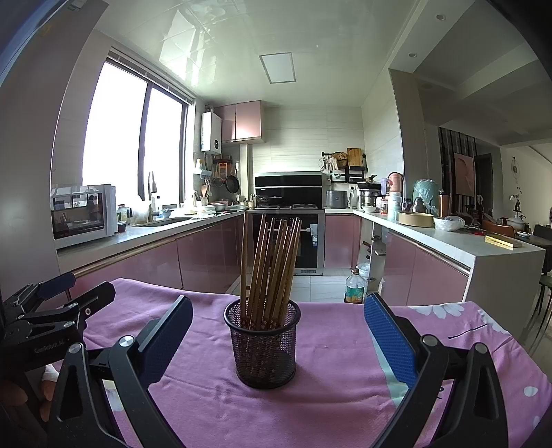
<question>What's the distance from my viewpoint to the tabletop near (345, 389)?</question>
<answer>Roughly 0.202 m.</answer>
